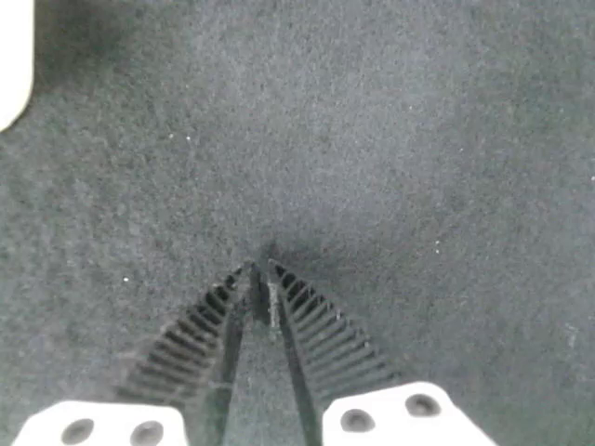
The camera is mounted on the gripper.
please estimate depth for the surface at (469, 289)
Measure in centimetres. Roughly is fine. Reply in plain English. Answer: From the viewpoint of this photo, the surface at (469, 289) is 13 cm away.
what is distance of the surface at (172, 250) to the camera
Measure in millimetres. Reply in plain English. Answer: Measured from the camera, the surface at (172, 250) is 122 mm away.
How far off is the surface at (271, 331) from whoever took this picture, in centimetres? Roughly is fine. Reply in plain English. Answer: Relative to the camera, the surface at (271, 331) sits at a depth of 13 cm.
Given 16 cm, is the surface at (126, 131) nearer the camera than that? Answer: Yes.
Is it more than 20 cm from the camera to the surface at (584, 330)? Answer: No.
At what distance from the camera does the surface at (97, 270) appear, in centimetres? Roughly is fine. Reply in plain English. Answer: Along the camera's viewing axis, the surface at (97, 270) is 12 cm out.
